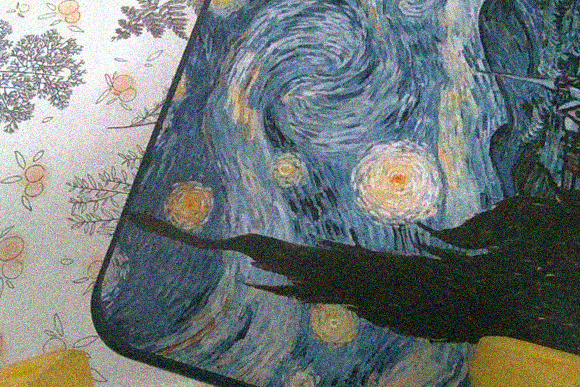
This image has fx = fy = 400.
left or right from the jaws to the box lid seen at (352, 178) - Right
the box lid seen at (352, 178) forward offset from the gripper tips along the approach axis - 3.4 centimetres
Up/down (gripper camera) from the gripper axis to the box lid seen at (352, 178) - Up
